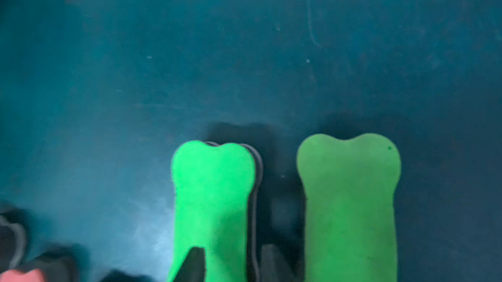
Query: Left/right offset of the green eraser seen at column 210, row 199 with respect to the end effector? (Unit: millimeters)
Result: Left by 10 millimeters
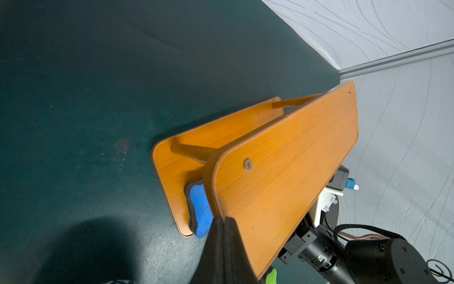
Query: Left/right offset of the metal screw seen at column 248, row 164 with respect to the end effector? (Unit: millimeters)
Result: Right by 14 millimeters
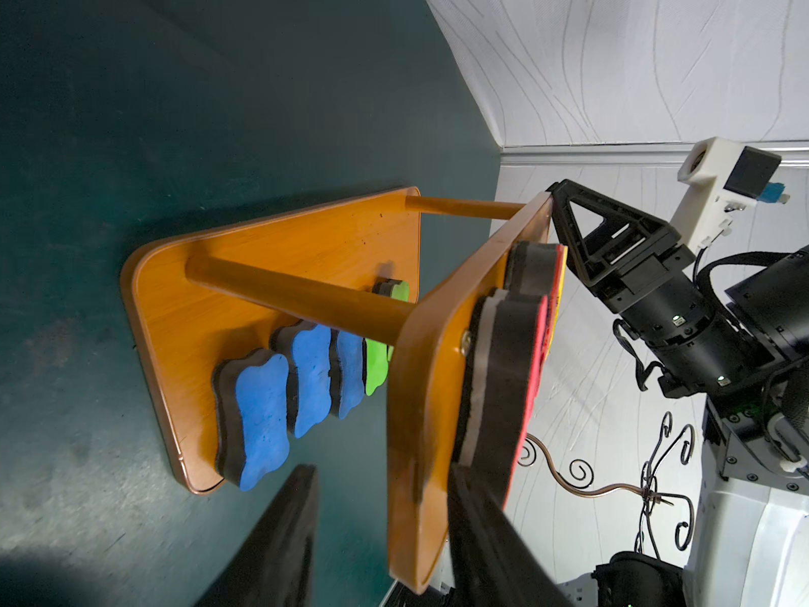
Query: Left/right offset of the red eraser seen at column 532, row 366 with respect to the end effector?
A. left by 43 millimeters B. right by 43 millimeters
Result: B.
